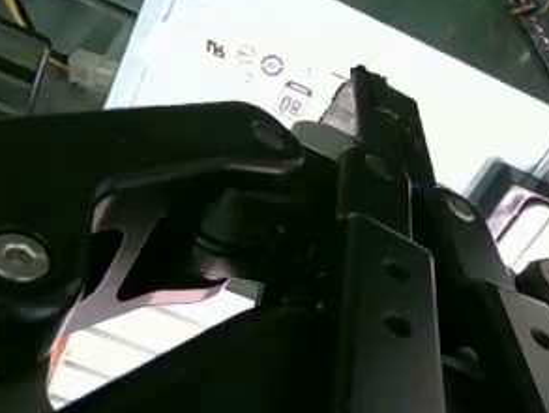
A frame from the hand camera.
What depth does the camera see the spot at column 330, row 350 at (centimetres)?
about 7.9 centimetres

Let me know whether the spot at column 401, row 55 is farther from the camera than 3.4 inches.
yes

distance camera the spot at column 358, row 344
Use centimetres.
about 7.6 centimetres

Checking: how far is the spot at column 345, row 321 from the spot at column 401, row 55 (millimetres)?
about 147 millimetres

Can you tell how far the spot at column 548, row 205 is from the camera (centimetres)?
about 22.4 centimetres

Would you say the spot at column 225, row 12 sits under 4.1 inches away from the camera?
no

